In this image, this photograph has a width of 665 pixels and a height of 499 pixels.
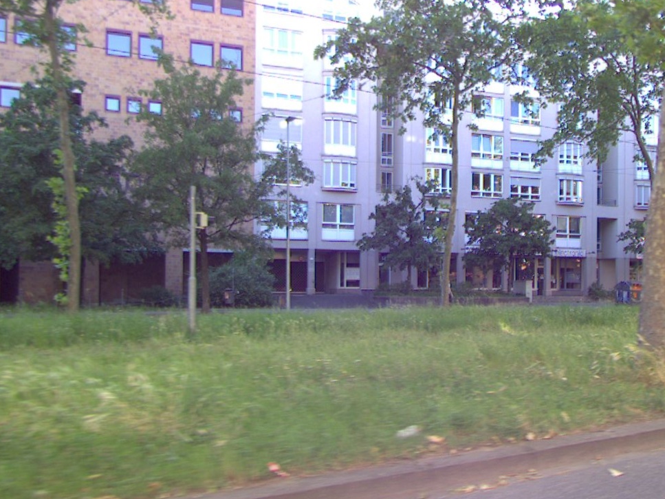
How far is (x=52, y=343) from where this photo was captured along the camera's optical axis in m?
13.1

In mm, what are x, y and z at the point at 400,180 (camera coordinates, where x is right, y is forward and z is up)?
(4827, 47082, 4609)

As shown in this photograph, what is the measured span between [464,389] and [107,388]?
11.5 ft

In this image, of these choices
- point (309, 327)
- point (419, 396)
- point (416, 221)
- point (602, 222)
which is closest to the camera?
point (419, 396)

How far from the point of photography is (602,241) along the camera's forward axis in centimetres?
5308

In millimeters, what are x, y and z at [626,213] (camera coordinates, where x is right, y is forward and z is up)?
(23319, 51917, 2736)

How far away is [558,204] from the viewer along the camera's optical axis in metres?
50.3

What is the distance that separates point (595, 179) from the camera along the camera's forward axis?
53.7 m

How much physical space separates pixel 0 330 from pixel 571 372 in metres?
11.1

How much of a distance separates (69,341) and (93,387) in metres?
7.60

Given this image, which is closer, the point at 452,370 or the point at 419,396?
the point at 419,396

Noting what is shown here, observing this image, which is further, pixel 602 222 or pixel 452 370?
pixel 602 222

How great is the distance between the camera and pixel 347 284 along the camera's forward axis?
156 ft

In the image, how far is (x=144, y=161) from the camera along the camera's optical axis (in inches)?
1119

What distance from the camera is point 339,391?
686 centimetres

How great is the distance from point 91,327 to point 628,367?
418 inches

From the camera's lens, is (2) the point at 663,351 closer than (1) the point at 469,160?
Yes

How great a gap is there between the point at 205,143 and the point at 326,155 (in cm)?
1925

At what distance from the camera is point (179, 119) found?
28907mm

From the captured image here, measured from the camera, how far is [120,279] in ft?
147

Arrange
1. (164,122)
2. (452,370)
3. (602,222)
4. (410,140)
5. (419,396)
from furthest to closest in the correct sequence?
1. (602,222)
2. (410,140)
3. (164,122)
4. (452,370)
5. (419,396)

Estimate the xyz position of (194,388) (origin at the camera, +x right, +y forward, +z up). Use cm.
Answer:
(-120, 608, -118)

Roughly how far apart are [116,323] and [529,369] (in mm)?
9711
